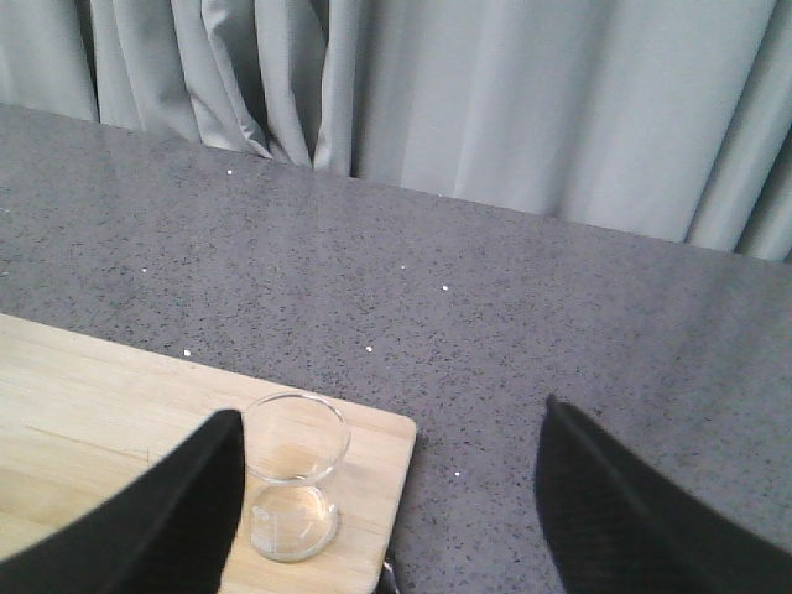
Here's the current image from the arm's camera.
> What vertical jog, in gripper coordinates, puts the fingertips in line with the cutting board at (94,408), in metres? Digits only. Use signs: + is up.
-0.108
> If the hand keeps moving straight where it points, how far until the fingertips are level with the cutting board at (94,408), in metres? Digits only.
0.189
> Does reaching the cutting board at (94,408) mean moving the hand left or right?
left
